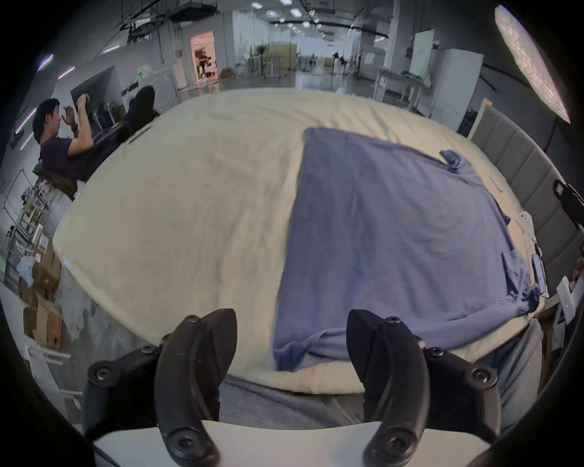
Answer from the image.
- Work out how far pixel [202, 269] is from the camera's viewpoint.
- It's roughly 18.5 centimeters from the lens.
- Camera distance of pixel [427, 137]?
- Estimated at 46.7 centimeters.
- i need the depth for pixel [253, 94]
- 64.2 centimeters.
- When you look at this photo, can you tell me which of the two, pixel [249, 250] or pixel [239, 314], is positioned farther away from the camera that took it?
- Pixel [249, 250] lies farther out.
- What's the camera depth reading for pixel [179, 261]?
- Pixel [179, 261] sits about 18.9 centimeters away.
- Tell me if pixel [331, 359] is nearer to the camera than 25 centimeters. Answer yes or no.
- Yes.
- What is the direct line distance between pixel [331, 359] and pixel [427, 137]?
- approx 77.1 centimeters
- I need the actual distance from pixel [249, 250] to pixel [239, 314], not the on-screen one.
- The distance is about 7.5 centimeters.
